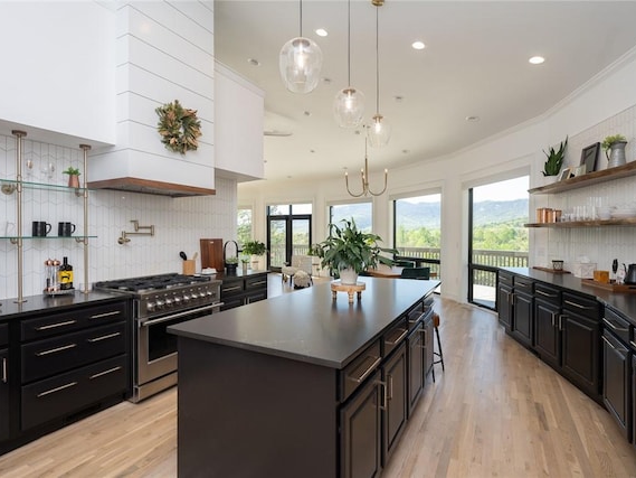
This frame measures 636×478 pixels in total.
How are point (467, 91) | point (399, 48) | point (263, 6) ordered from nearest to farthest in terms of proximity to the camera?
point (263, 6) < point (399, 48) < point (467, 91)

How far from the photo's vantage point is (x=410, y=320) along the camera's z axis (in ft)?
8.07

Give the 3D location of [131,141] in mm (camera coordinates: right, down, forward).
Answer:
(-1509, -784, 2827)

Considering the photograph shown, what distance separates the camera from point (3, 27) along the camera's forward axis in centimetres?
222

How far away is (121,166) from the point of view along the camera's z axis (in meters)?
2.87

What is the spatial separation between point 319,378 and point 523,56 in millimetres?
3810

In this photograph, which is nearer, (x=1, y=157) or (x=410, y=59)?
(x=1, y=157)

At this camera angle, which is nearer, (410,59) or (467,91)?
(410,59)

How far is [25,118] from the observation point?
7.68 feet

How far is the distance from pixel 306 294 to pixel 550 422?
2.10m

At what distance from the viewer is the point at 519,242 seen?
19.6ft

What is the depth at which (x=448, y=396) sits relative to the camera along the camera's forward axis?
313 cm

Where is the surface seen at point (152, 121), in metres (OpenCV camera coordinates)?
(-1.40, -0.99, 2.97)

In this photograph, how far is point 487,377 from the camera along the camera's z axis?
3551 millimetres

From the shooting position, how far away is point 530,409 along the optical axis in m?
2.93

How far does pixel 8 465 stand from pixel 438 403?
304 centimetres

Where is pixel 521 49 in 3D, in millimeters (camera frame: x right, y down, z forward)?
(1965, -1827, 3457)

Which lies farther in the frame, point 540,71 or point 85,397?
point 540,71

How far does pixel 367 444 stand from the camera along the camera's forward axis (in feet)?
5.57

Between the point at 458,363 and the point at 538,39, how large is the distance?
10.8ft

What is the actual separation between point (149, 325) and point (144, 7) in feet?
8.53

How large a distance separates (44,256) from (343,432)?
2798 millimetres

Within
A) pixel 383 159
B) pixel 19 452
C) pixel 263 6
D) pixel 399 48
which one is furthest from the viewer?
pixel 383 159
